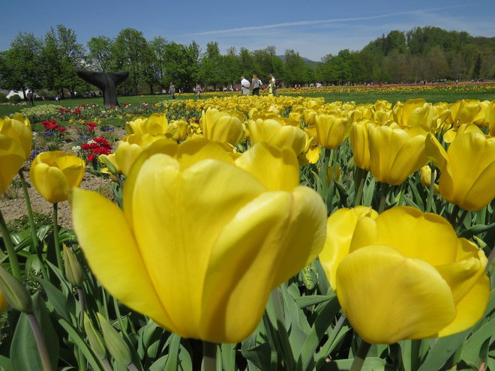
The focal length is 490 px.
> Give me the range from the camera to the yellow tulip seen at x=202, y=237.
16cm
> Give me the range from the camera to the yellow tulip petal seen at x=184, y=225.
16cm
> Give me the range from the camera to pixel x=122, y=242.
16cm
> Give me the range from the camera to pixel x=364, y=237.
17cm
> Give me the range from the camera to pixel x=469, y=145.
19cm
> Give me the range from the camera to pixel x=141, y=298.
16cm
